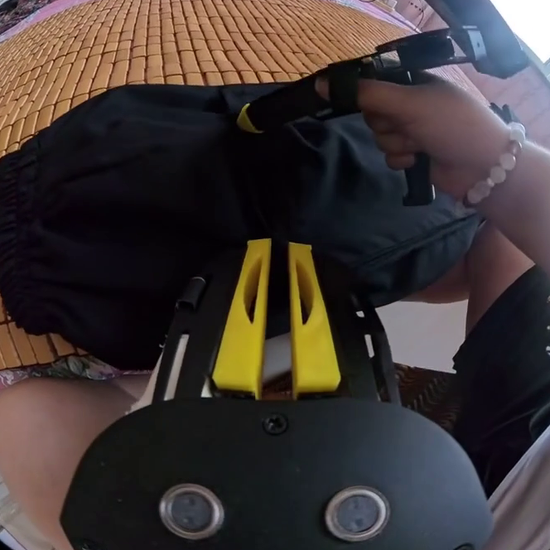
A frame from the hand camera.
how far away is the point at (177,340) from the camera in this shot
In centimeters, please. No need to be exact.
Approximately 7 centimeters

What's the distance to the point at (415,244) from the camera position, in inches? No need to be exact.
Approximately 10 inches

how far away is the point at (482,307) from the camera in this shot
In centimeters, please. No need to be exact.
Approximately 32 centimeters

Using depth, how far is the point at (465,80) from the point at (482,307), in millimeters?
Approximately 1235 millimeters

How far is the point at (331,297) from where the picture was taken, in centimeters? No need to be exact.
Approximately 9 centimeters

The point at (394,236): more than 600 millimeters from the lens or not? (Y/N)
N

